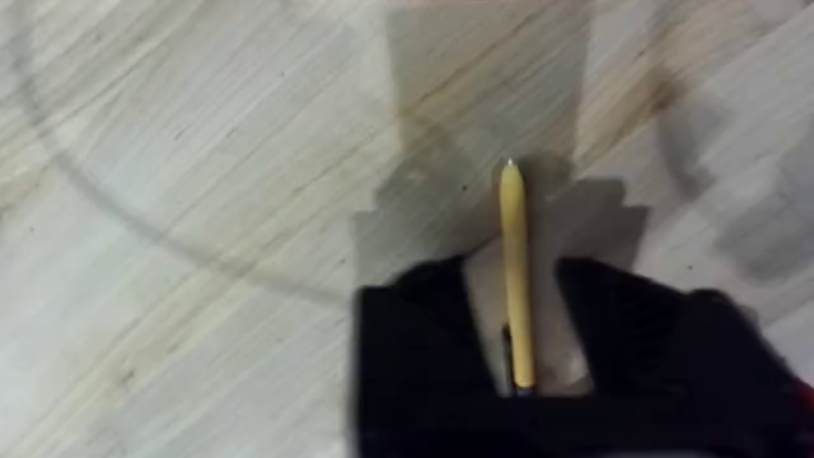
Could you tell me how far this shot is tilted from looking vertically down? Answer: 25 deg
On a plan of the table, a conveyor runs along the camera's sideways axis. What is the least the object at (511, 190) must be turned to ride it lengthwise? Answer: 81 deg
